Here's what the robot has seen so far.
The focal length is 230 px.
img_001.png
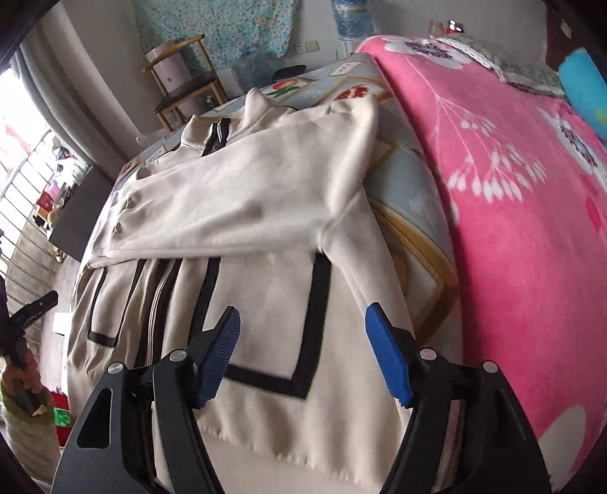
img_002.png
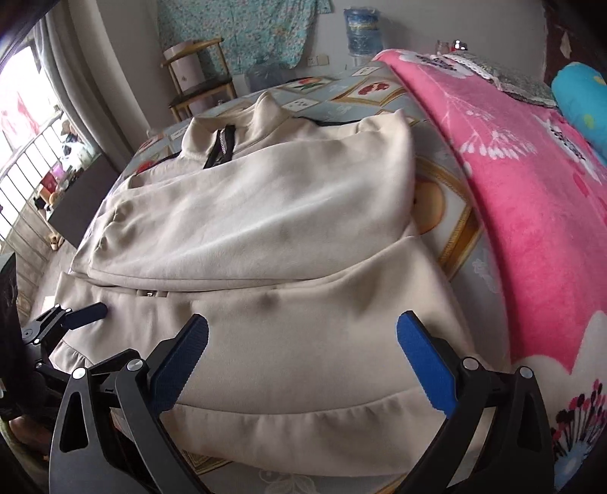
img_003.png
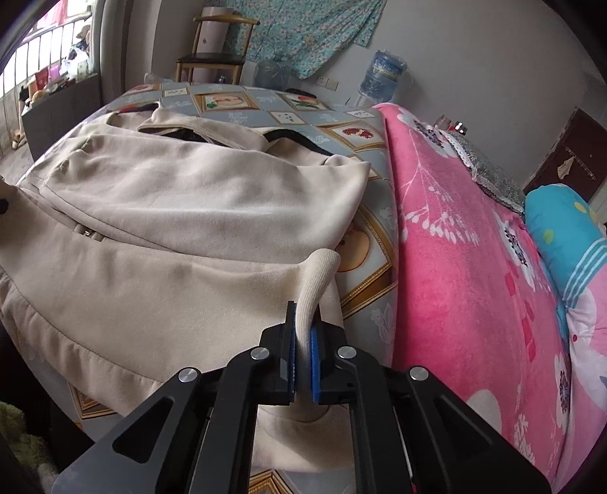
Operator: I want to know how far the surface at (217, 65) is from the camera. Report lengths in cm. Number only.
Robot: 94.3
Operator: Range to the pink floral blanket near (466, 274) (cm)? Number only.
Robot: 23.5
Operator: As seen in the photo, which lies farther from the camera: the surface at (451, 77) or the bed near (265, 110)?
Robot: surface at (451, 77)
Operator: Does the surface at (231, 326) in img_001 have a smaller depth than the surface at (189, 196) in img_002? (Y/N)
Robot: Y
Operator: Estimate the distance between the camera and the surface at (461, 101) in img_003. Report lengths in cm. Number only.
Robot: 136.1
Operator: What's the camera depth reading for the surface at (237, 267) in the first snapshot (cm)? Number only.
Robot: 21.0
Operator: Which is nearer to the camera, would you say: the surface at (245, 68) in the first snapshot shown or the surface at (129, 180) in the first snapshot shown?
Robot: surface at (129, 180) in the first snapshot shown
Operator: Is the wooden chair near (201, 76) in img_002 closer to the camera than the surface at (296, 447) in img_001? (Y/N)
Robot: N
